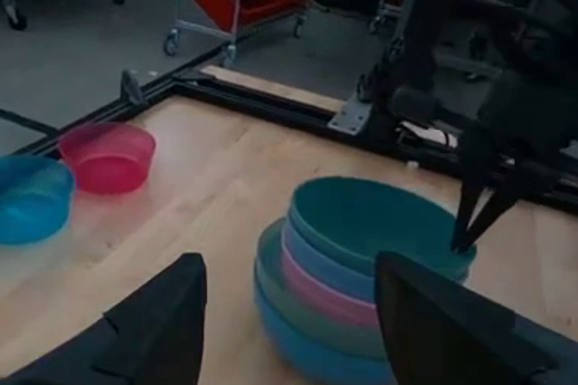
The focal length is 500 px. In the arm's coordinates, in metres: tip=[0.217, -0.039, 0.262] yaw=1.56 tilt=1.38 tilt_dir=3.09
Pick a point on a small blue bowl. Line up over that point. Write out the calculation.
Small blue bowl: pixel (343, 371)
Where the gripper would land: below the picture
Error right in the picture ~ 0.102 m
Error up in the picture ~ 0.158 m
Picture right, in the arm's axes = (cos(yaw), sin(yaw)) = (cos(1.56), sin(1.56)) = (0.011, 1.000)
Picture up, in the arm's axes = (-sin(yaw), cos(yaw)) = (-1.000, 0.011)
Move = error right * picture right + error up * picture up = 0.102 * (0.011, 1.000) + 0.158 * (-1.000, 0.011) = (-0.157, 0.104) m
Goal = tip + move = (0.217, -0.039) + (-0.157, 0.104) = (0.060, 0.065) m
Length of the move = sqrt((-0.157)**2 + 0.104**2) = 0.188 m
Lined up before moving (within 0.02 m)? 0.188 >= 0.02, so no
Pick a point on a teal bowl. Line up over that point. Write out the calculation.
Teal bowl: pixel (357, 217)
Where the gripper would land: below the picture
Error right in the picture ~ 0.119 m
Error up in the picture ~ 0.280 m
Picture right, in the arm's axes = (cos(yaw), sin(yaw)) = (cos(1.56), sin(1.56)) = (0.011, 1.000)
Picture up, in the arm's axes = (-sin(yaw), cos(yaw)) = (-1.000, 0.011)
Move = error right * picture right + error up * picture up = 0.119 * (0.011, 1.000) + 0.280 * (-1.000, 0.011) = (-0.279, 0.122) m
Goal = tip + move = (0.217, -0.039) + (-0.279, 0.122) = (-0.062, 0.083) m
Length of the move = sqrt((-0.279)**2 + 0.122**2) = 0.305 m
Lined up before moving (within 0.02 m)? 0.305 >= 0.02, so no
